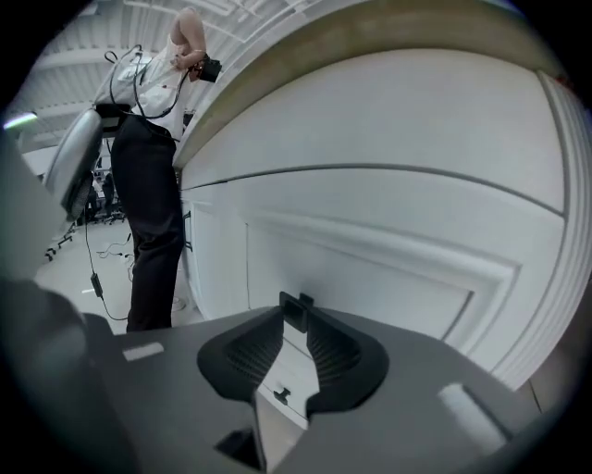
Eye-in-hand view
1. please estimate depth for the point at (293, 341)
Measure in inches.
About 5.1 in.
2. Range to the point at (187, 275) (inches)?
About 18.6 in.
3. Which sits closer to the camera, the point at (189, 215) or the point at (298, 336), in this frame?
The point at (298, 336).
4. Not the pixel distance, the real one: how far is the point at (336, 337) from the point at (297, 272) (inches)?
About 2.2 in.
5. What is the distance between the camera and the point at (336, 337) (inches)?
About 2.7 in.
